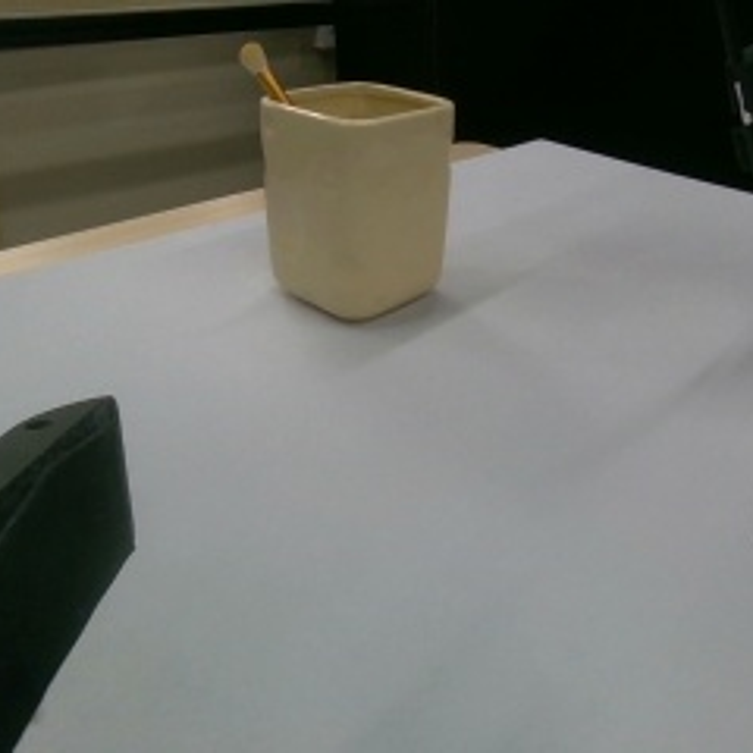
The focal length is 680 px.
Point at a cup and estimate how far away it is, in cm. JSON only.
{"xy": [359, 196], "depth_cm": 33.4}
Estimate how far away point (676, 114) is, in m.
0.998
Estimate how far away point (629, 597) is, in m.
0.228
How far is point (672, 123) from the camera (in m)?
1.009
